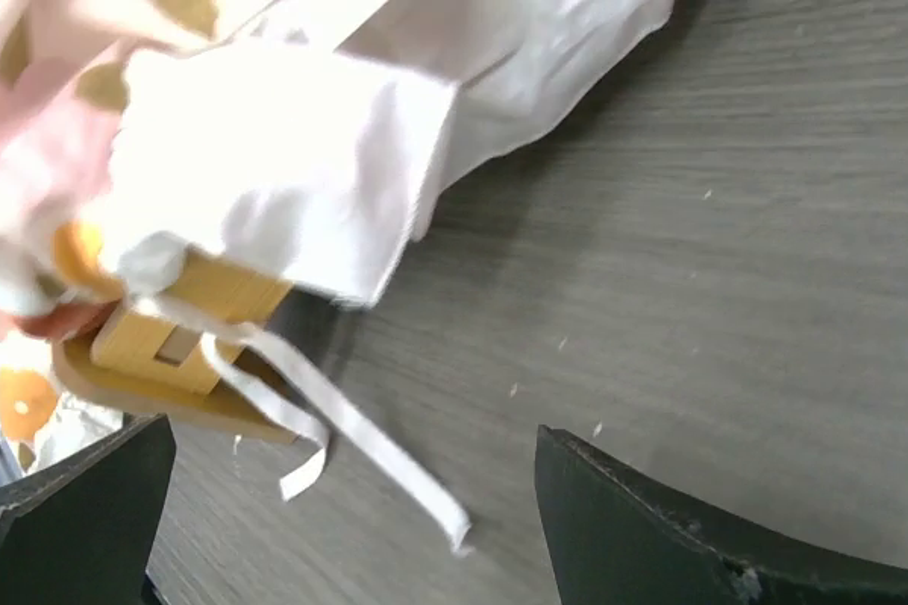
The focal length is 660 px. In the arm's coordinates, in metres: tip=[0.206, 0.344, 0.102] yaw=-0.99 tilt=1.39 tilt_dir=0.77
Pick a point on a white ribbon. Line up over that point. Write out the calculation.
White ribbon: at (159, 307)
Where the gripper would land: (559, 503)
Error right in the picture: about -0.090 m
Error up in the picture: about 0.069 m
Picture right, in the arm's axes = (cos(yaw), sin(yaw)) = (cos(-0.99), sin(-0.99)) = (0.549, -0.836)
Picture up, in the arm's axes = (-sin(yaw), cos(yaw)) = (0.836, 0.549)
Move = error right * picture right + error up * picture up = -0.090 * (0.549, -0.836) + 0.069 * (0.836, 0.549) = (0.008, 0.113) m
New position = tip + move = (0.206, 0.344) + (0.008, 0.113) = (0.214, 0.457) m
Distance to move = sqrt(0.008^2 + 0.113^2) = 0.113 m
Lined up before moving (within 0.02 m)? 0.113 >= 0.02, so no
